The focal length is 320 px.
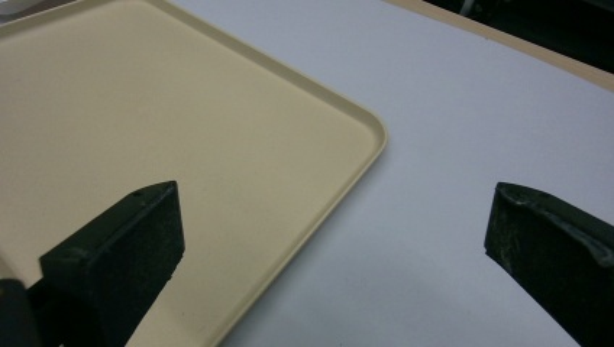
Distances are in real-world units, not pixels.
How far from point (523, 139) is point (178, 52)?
353 millimetres

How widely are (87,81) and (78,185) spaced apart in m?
0.122

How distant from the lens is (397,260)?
0.212 meters

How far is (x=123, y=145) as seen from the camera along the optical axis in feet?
0.825

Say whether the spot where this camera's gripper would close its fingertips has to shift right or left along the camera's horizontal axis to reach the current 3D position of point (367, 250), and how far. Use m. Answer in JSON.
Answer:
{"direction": "right", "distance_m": 0.033}

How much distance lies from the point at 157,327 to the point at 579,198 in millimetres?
327

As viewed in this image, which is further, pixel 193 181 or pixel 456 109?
pixel 456 109

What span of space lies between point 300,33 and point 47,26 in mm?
275

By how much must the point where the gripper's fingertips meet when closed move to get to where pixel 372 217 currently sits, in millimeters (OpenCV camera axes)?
(40, 26, 119)

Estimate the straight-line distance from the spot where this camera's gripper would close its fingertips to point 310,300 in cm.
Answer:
10.8

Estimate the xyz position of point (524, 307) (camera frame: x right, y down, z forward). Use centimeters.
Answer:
(14.0, 8.6, 20.0)

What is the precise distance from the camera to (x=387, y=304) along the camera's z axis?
19.5cm

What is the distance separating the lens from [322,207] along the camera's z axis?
0.757 feet

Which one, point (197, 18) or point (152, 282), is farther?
point (197, 18)

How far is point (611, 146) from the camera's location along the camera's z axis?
0.980 ft

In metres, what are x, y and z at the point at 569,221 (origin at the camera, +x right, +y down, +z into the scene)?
(0.057, 0.011, 0.067)

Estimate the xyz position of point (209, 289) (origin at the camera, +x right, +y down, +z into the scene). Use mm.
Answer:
(-59, 71, 190)

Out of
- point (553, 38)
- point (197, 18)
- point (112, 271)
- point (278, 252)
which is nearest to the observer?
point (112, 271)

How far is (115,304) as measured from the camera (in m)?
0.063

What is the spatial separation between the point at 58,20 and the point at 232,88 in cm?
22.3

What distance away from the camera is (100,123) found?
0.864ft

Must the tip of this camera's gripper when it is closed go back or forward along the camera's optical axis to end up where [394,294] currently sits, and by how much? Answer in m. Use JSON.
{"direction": "forward", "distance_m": 0.087}

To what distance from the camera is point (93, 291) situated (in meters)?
0.058

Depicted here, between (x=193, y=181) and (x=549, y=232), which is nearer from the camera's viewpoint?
(x=549, y=232)

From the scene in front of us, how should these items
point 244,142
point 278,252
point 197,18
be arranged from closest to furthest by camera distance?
point 278,252 → point 244,142 → point 197,18

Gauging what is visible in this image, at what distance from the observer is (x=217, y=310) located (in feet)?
0.603

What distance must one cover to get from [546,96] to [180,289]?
399 millimetres
